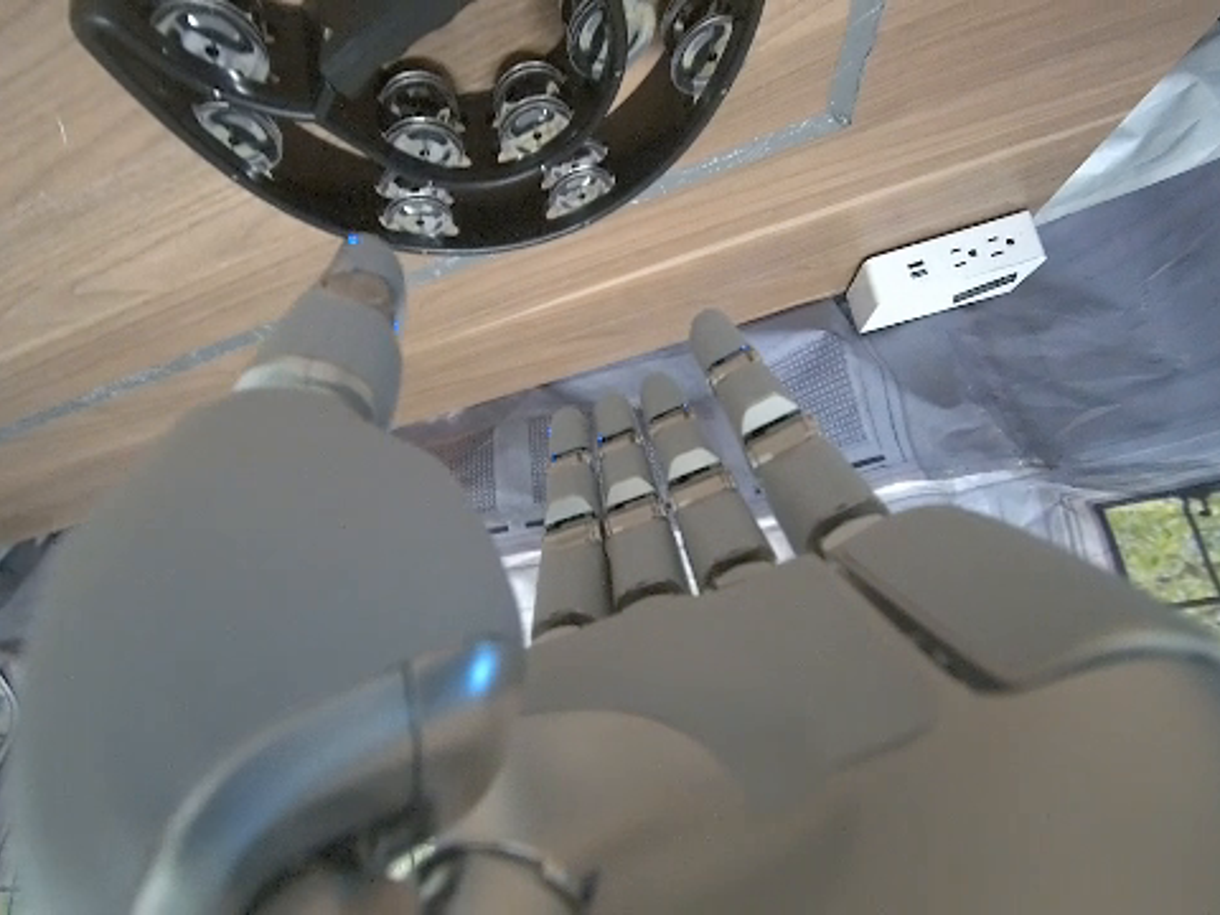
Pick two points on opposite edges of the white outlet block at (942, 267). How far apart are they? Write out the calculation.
Physical size ≈ 6.5 cm
Edge pixels: (934, 240), (955, 306)
Apparent size = √((955 − 934)² + (306 − 240)²) = 69 px
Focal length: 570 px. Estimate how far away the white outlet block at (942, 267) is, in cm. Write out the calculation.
Depth = focal length × physical size ÷ apparent size = 570 × 6.5 ÷ 69 = 53.7 cm
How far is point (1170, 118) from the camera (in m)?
0.47
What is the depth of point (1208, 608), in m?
0.45
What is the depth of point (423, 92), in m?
0.25
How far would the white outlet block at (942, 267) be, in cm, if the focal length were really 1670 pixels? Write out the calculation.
Depth = focal length × physical size ÷ apparent size = 1670 × 6.5 ÷ 69 = 157.3 cm
